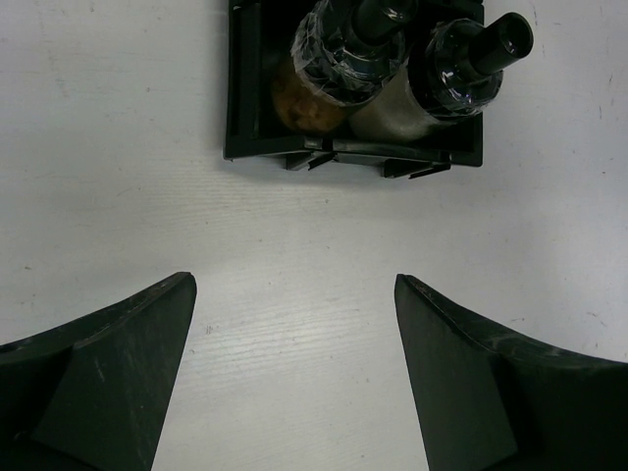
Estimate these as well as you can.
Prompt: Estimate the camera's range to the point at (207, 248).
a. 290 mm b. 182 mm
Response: a

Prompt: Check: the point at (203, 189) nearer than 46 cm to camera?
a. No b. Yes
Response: b

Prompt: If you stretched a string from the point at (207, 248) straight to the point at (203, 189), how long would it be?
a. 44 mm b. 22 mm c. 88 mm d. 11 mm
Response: a

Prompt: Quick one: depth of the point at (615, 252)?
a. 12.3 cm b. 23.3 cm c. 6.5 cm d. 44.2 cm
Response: d

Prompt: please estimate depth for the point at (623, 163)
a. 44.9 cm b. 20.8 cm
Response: a

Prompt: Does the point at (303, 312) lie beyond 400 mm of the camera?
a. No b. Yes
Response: a

